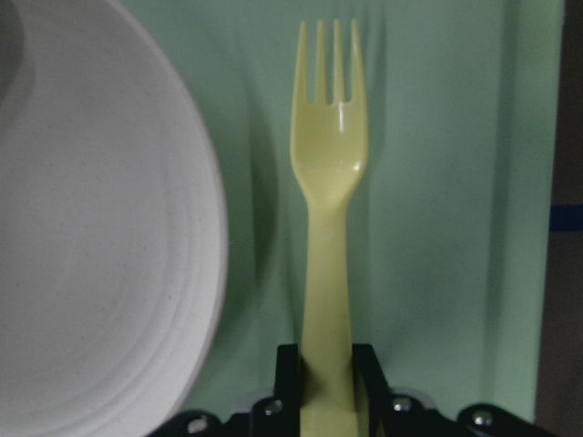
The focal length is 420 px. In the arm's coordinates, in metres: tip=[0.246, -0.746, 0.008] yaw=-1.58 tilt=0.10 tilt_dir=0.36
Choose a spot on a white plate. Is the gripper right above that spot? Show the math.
White plate: pixel (114, 229)
Going straight down, the gripper lands at: (324, 372)
Offset right in the picture ≈ -0.076 m
Offset up in the picture ≈ 0.056 m
Picture right, in the arm's axes = (cos(yaw), sin(yaw)) = (cos(-1.58), sin(-1.58)) = (-0.009, -1.000)
Picture up, in the arm's axes = (-sin(yaw), cos(yaw)) = (1.000, -0.009)
Move = offset right × picture right + offset up × picture up = -0.076 × (-0.009, -1.000) + 0.056 × (1.000, -0.009) = (0.057, 0.075) m
Target = tip + move = (0.246, -0.746) + (0.057, 0.075) = (0.303, -0.671) m
Length of the move = √(0.057² + 0.075²) = 0.094 m
Lined up (within 0.02 m)? 0.094 ≥ 0.02, so no
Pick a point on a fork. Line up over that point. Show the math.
Fork: pixel (329, 131)
Going straight down, the gripper lands at: (324, 372)
Offset right in the picture ≈ 0.003 m
Offset up in the picture ≈ 0.089 m
Picture right, in the arm's axes = (cos(yaw), sin(yaw)) = (cos(-1.58), sin(-1.58)) = (-0.009, -1.000)
Picture up, in the arm's axes = (-sin(yaw), cos(yaw)) = (1.000, -0.009)
Move = offset right × picture right + offset up × picture up = 0.003 × (-0.009, -1.000) + 0.089 × (1.000, -0.009) = (0.089, -0.004) m
Target = tip + move = (0.246, -0.746) + (0.089, -0.004) = (0.335, -0.750) m
Length of the move = √(0.089² + (-0.004)²) = 0.089 m
Lined up before moving (within 0.02 m)? 0.089 ≥ 0.02, so no
